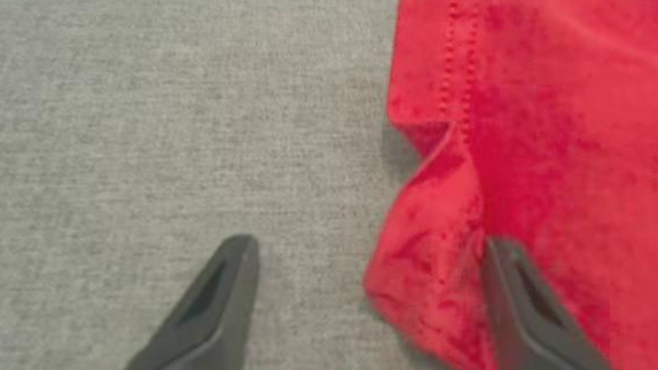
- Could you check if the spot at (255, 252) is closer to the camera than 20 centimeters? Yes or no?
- Yes.
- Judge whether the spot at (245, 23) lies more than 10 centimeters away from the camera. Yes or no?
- Yes.
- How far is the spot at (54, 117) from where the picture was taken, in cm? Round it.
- Depth: 13 centimeters.
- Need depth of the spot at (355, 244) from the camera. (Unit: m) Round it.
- 0.11 meters, roughly.
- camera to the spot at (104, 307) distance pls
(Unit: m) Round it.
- Approximately 0.10 meters.
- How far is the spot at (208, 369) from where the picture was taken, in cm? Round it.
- 8 centimeters.
